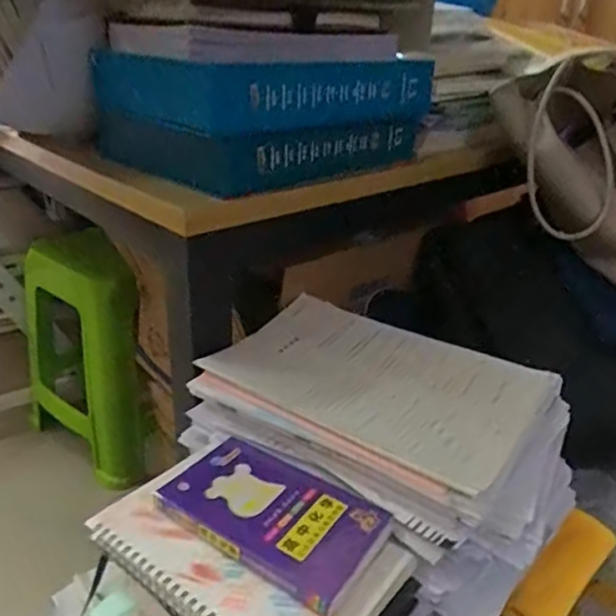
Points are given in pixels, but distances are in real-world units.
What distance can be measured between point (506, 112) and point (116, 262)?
2.421 feet

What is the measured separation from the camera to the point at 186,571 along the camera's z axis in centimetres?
42.5

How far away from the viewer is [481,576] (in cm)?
45.4

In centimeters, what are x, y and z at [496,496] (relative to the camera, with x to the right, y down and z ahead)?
(14.6, 14.6, 46.3)

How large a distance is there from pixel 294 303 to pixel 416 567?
0.35 m

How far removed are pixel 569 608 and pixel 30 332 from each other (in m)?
1.39

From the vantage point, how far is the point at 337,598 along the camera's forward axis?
0.41m

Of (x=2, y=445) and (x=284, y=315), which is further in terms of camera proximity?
(x=2, y=445)

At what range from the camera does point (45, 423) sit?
4.512ft

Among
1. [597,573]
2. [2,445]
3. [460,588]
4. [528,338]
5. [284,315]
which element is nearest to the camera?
[460,588]

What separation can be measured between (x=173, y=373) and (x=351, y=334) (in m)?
0.53

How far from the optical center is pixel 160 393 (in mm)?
1124

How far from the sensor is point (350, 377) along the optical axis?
59.5cm

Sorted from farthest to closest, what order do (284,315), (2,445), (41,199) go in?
(2,445), (41,199), (284,315)

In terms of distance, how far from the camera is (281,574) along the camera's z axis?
16.65 inches

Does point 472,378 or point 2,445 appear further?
point 2,445

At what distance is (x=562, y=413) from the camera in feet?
1.93

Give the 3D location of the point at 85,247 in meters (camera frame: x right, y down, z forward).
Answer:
(-0.421, -0.115, 1.135)

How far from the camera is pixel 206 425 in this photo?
1.910 ft

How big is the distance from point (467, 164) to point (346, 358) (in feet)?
1.10

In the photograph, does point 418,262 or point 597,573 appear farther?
point 418,262

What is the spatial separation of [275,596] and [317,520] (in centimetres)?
6.7

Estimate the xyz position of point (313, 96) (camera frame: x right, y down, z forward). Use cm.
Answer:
(0.5, -20.5, 58.0)
